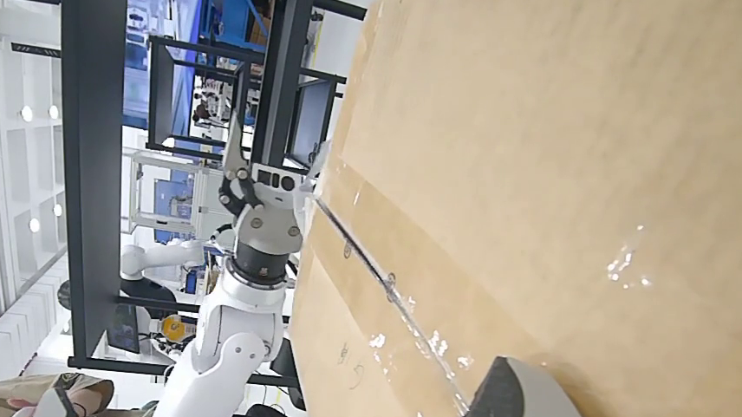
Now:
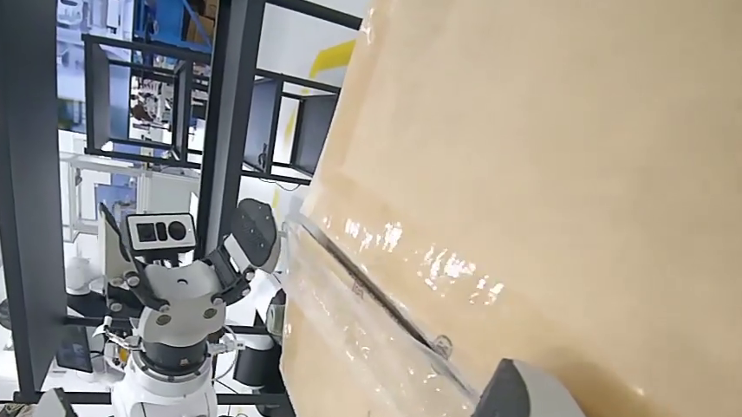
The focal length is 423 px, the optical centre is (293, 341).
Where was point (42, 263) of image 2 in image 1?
[101, 248]
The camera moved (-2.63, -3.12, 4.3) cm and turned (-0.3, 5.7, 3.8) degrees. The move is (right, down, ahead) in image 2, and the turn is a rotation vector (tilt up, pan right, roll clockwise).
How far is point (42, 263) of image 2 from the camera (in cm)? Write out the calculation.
Match in image 1: (101, 248)
Lens distortion: small
Corrected for the turn = (101, 248) rotated by (0.3, -5.7, -3.8) degrees = (41, 256)
Parallax in y = 256 - 263 = -7 px, too small to triangulate
Depth ≈ 75.9 cm
